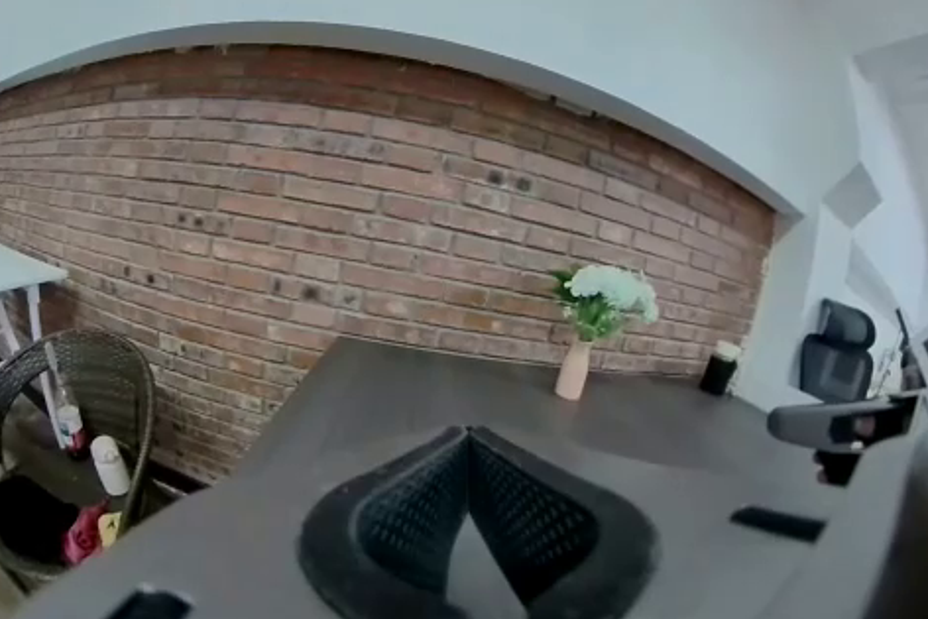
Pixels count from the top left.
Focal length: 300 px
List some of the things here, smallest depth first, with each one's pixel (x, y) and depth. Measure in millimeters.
- white flower bouquet: [596, 301], 507 mm
- pink vase: [573, 374], 582 mm

